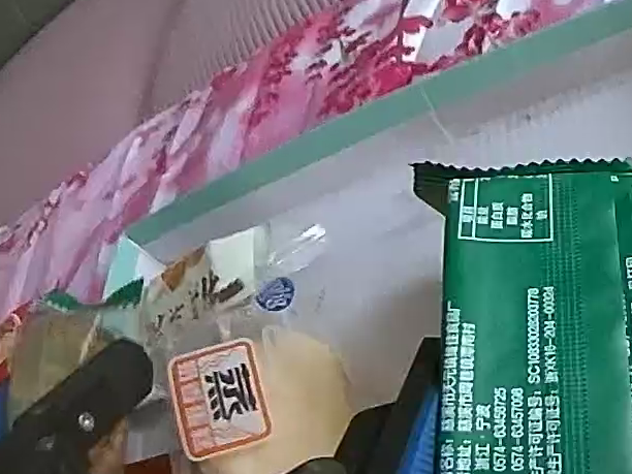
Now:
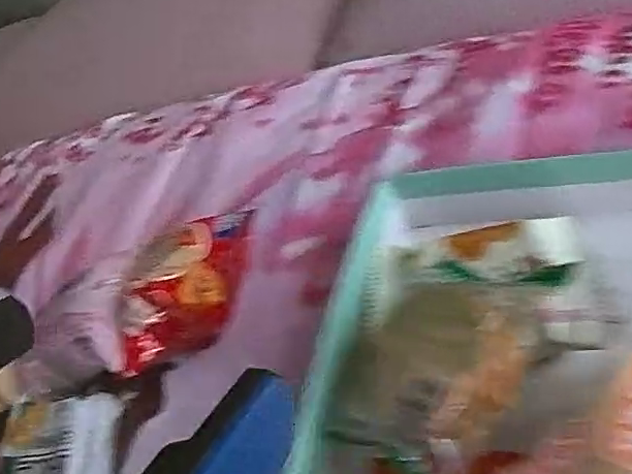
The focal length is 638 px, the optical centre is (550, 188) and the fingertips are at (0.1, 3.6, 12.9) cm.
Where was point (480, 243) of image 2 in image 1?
[182, 272]
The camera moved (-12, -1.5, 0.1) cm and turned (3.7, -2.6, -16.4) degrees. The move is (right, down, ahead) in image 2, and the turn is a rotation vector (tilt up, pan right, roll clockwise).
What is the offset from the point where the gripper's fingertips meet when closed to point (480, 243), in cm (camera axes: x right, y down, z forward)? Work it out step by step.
In image 1: (182, 272)
Lens distortion: too large to triangulate
Depth: about 23.4 cm
Right of the camera = (x - centre x) * depth / focal length = (480 - 550) * 23.4 / 638 = -2.6 cm
Down from the camera = (y - centre y) * depth / focal length = (243 - 188) * 23.4 / 638 = 2.0 cm
From the fingertips = (right, down, depth) - fingertips = (-2.6, 2.0, 23.4) - (0.1, 3.6, 12.9) = (-2.7, -1.6, 10.5) cm
Between the fingers? no
